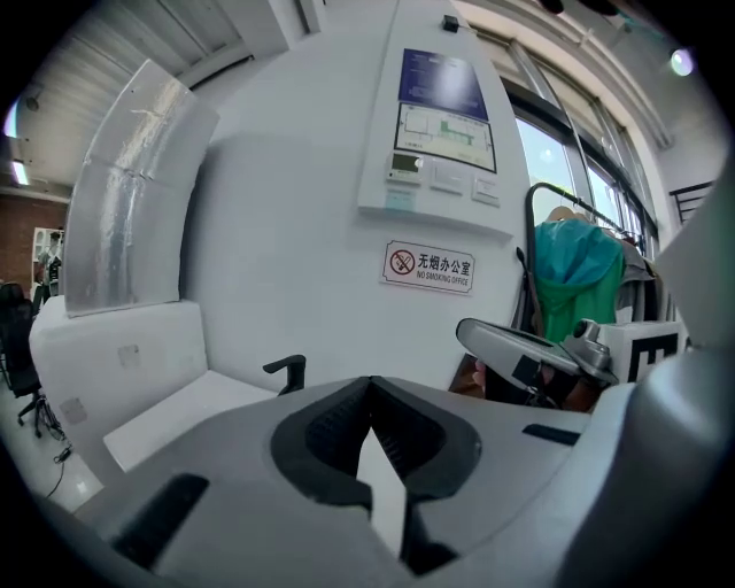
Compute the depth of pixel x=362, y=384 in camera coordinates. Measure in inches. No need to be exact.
I'd estimate 4 in.
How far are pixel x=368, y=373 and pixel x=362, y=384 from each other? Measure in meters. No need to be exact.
Roughly 0.40 m.
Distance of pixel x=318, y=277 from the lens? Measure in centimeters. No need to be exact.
About 45 cm from the camera.
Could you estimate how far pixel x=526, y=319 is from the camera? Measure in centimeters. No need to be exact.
37 cm or so.
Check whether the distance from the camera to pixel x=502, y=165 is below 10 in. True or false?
False.
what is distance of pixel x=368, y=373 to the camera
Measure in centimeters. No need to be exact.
Around 45 cm.
